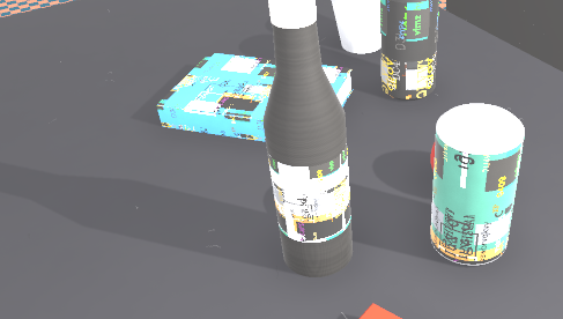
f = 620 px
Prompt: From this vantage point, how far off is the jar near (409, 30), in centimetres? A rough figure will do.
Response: Around 65 cm.

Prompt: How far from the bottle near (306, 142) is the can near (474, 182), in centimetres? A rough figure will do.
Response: Around 13 cm.

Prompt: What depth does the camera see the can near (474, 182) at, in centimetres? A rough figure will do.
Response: Around 44 cm.

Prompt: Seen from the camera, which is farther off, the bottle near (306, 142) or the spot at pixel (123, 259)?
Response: The spot at pixel (123, 259).

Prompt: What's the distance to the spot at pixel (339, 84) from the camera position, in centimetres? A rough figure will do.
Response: Around 70 cm.

